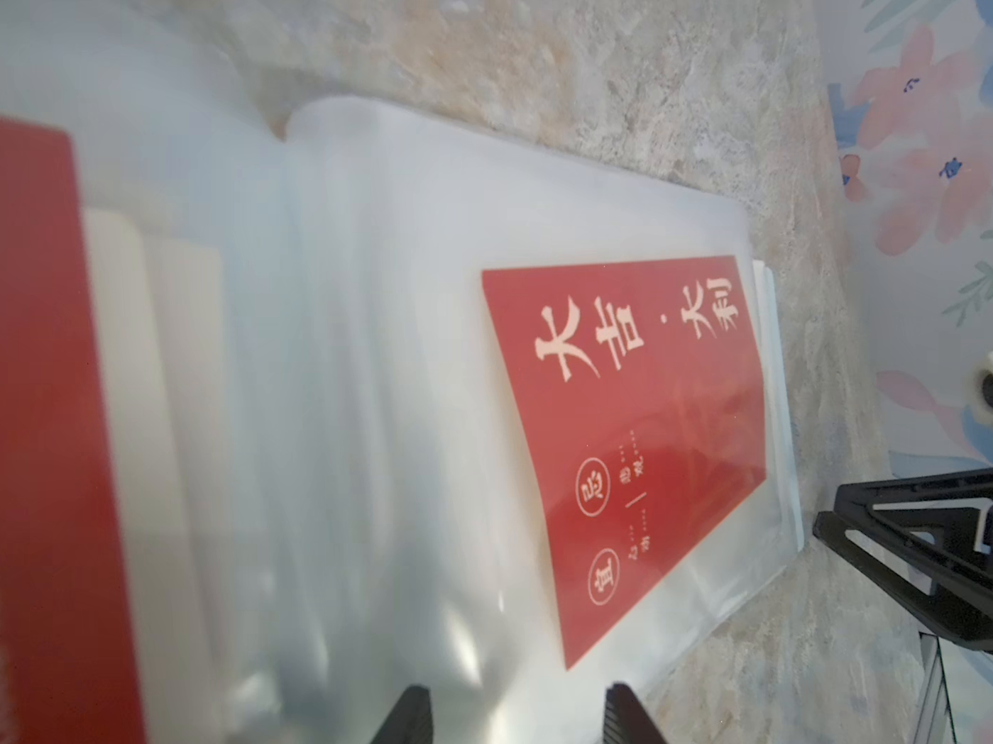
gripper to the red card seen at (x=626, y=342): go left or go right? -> I'd say right.
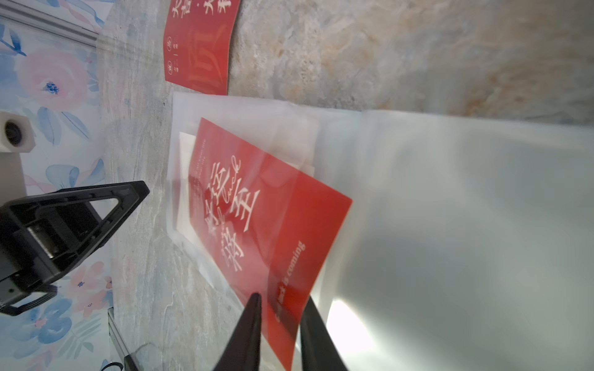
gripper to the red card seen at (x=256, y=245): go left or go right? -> I'd say left.
